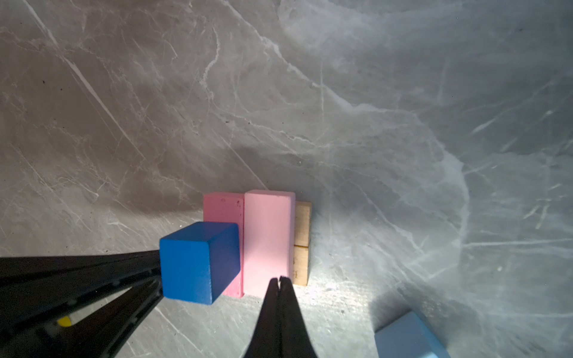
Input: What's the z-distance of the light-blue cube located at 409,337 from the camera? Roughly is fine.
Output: About 114 millimeters.
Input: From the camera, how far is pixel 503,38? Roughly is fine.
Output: About 108 millimeters.
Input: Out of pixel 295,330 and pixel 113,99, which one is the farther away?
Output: Pixel 113,99.
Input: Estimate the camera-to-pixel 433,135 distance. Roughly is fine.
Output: About 119 millimeters.
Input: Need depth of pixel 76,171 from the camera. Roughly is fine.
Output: About 204 millimeters.
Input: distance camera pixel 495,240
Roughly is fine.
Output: About 114 millimeters.
